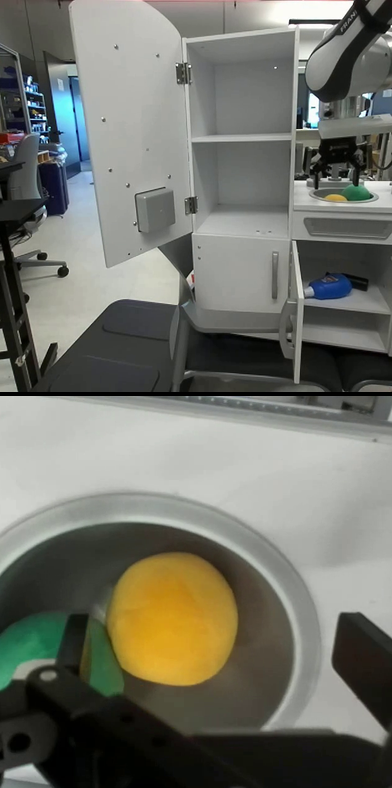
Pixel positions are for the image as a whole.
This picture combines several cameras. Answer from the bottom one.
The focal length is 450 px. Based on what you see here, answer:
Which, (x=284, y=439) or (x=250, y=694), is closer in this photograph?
(x=284, y=439)

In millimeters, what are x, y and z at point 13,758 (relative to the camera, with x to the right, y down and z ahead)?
(-46, 42, 110)

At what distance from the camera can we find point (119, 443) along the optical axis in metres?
0.16

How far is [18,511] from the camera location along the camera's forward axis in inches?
6.60

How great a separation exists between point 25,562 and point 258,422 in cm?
10.6

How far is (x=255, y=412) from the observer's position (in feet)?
0.56

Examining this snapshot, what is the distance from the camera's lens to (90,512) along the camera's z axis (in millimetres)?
166

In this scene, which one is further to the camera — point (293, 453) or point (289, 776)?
point (293, 453)

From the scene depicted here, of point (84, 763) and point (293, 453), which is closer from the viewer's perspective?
point (84, 763)

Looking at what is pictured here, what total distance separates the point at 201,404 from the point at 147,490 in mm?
37

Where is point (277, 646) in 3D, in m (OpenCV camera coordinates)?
(0.035, 0.024, 0.208)

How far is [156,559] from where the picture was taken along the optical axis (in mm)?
185

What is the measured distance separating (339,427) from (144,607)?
99 millimetres

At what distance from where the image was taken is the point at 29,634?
0.622 feet

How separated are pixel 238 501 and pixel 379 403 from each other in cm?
13.6

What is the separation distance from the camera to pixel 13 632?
193mm

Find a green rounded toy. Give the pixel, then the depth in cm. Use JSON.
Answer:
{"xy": [20, 642], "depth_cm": 18.9}

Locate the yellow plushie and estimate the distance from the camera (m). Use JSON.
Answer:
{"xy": [175, 618], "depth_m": 0.191}

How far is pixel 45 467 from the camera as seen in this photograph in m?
0.16

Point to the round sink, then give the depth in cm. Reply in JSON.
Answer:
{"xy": [135, 506], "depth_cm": 16.6}
